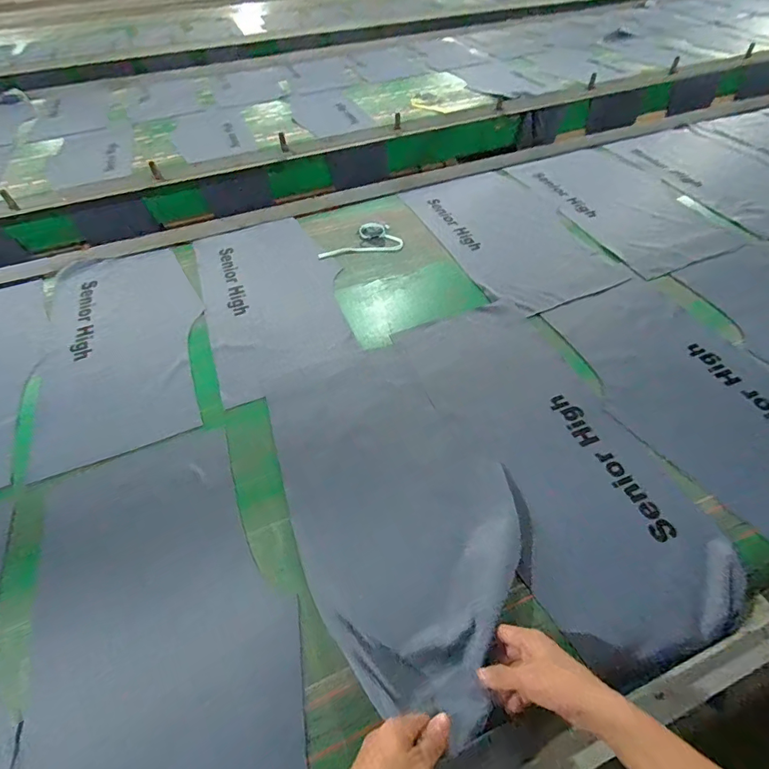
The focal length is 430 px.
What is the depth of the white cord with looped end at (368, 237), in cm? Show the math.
Edge pixels: (319, 253), (404, 244)
True span ≈ 22.2 cm
Span in the image = √((404 − 319)² + (253 − 244)²) = 85 px
Distance from the camera = focal length × true span ÷ span in the image = 430 × 22.2 ÷ 85 = 112.3 cm
